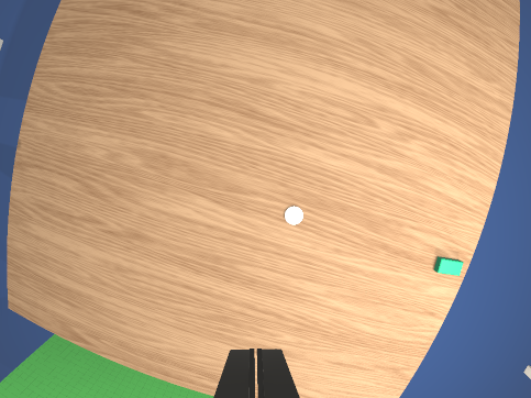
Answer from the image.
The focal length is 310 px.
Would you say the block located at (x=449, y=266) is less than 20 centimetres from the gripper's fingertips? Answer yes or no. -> No
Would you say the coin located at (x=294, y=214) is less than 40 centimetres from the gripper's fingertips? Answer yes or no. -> Yes
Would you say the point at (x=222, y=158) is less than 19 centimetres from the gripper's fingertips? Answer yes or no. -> No
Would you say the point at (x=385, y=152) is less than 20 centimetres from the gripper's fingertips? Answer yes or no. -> No
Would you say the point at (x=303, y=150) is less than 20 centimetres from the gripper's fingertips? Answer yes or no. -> No
